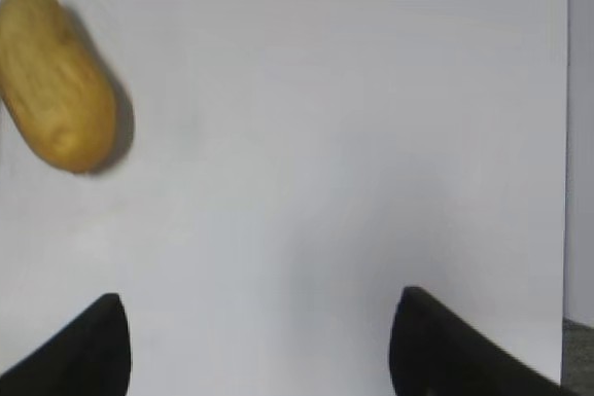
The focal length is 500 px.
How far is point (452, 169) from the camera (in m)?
0.372
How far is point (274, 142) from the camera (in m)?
0.364
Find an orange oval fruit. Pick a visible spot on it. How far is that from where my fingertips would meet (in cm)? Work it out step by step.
Where the fingertips would meet: pixel (262, 334), depth ≈ 12.1 cm
Orange oval fruit: pixel (51, 86), depth ≈ 30.3 cm
Ahead = object depth - fingertip depth = 30.3 - 12.1 = 18.2 cm
Right of the fingertips ≈ -12.7 cm
Down from the fingertips ≈ -11.0 cm
Total distance = √(ahead² + right² + down²) = √(18.2² + (-12.7)² + (-11.0)²) = 24.8 cm
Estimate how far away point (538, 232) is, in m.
0.376
